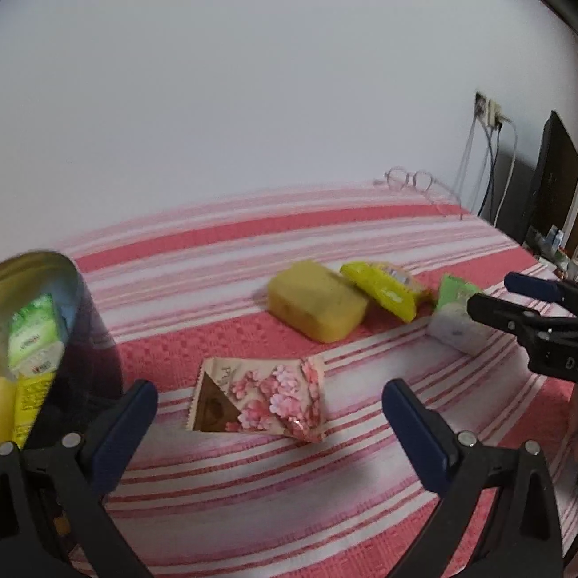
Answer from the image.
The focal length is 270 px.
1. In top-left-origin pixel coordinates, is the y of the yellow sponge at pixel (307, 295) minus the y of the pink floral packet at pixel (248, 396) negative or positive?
negative
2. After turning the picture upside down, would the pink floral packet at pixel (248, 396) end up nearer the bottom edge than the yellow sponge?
no
